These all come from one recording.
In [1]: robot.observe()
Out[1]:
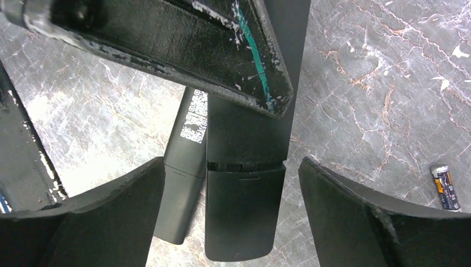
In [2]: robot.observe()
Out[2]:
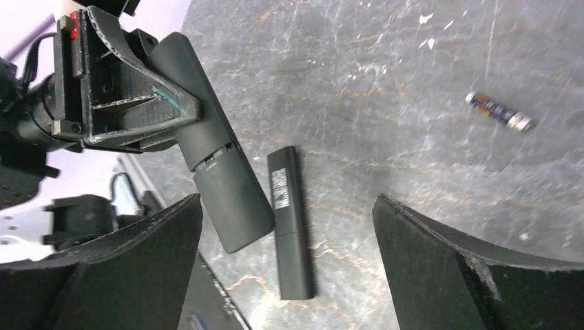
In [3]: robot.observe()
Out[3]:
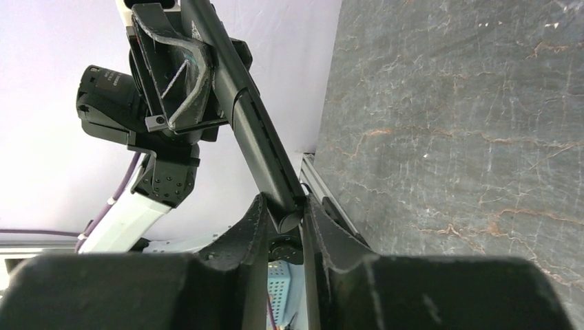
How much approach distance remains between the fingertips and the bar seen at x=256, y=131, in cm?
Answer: around 2.0 cm
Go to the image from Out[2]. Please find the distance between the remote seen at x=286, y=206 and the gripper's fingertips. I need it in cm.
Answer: around 15.3 cm
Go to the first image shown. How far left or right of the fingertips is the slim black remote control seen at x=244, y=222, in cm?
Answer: 0.7 cm to the right
